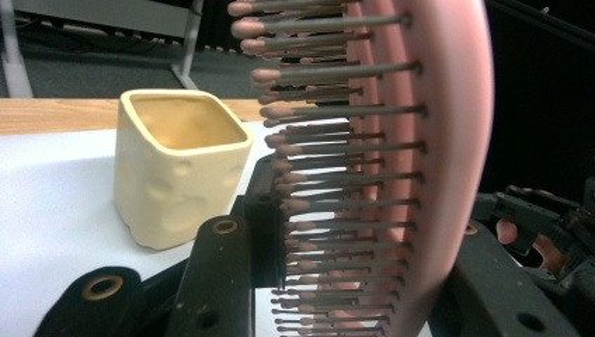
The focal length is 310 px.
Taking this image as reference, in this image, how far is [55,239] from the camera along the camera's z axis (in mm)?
234

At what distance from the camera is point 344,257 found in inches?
2.95

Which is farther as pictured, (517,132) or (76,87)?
(76,87)

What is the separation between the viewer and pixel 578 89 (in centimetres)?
84.0

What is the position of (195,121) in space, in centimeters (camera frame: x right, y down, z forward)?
(-9.4, -4.4, 28.0)

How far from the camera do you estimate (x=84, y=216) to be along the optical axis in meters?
0.26

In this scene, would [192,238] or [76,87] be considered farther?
[76,87]

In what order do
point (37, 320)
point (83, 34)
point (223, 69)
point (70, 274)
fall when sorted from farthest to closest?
1. point (223, 69)
2. point (83, 34)
3. point (70, 274)
4. point (37, 320)

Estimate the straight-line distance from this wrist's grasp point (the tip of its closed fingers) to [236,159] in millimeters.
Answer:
135

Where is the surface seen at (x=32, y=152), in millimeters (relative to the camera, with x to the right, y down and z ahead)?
(-251, -16, 286)

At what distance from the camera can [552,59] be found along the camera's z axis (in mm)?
864

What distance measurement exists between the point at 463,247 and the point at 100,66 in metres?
1.90

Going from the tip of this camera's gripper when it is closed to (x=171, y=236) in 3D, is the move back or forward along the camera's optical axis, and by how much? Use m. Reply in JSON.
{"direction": "forward", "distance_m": 0.135}

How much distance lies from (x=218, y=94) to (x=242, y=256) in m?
1.84

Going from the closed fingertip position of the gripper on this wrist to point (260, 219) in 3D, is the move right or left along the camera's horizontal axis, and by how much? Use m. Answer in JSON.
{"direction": "left", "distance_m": 0.019}

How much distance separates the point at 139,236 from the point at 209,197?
0.07 m

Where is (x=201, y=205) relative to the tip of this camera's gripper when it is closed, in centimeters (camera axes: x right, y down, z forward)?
(-8.7, 2.2, 13.1)

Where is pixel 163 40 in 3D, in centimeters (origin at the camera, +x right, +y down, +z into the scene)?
(-91.0, -87.6, 205.5)

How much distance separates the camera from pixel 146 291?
0.06 m

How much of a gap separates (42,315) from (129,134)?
0.13 m

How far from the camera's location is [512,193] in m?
0.28

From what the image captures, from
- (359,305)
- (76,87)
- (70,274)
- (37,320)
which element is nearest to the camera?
(359,305)

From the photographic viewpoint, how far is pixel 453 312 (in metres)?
0.06

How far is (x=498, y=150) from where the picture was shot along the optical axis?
982mm

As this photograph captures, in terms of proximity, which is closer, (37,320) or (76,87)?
(37,320)

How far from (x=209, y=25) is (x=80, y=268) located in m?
2.09

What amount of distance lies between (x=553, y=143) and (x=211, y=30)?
196.4 centimetres
